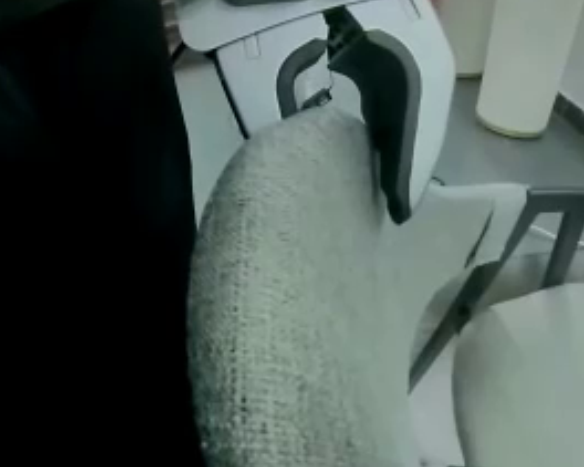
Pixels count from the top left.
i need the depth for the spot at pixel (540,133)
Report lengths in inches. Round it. roughly 43in
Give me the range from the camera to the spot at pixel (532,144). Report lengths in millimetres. roughly 1041mm
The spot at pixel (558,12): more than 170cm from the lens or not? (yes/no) no
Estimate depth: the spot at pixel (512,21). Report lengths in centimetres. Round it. roughly 90cm
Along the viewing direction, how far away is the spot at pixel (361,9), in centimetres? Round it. roughly 14cm
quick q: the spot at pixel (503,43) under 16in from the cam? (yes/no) no
